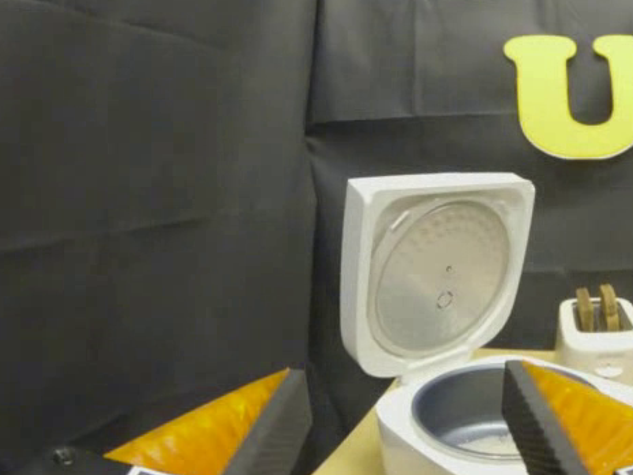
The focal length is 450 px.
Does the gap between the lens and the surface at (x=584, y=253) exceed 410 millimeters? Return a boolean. true
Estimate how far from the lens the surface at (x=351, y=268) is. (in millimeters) 445
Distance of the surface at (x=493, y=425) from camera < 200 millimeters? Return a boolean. false
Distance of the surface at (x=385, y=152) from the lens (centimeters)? 104.3
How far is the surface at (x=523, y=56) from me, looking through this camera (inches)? 33.0
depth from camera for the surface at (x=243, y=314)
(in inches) 38.6
